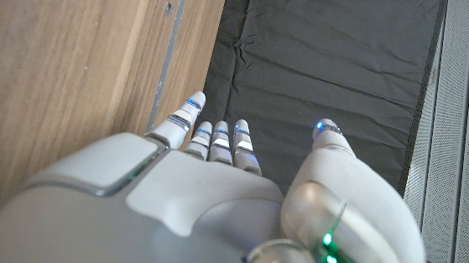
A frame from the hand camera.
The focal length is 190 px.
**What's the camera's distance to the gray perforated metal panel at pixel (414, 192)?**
139.0 cm

